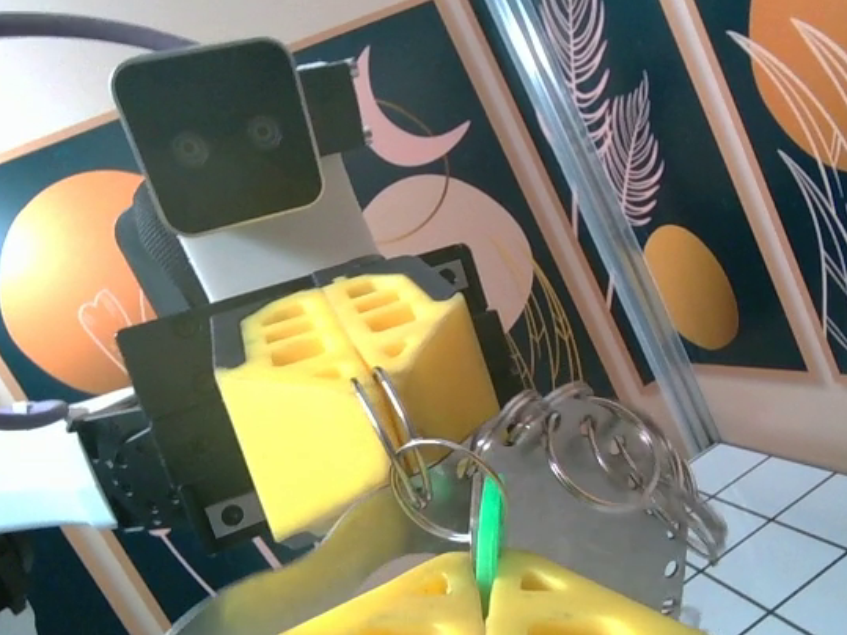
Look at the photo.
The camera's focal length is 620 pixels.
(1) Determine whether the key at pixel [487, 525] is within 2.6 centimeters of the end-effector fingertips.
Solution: yes
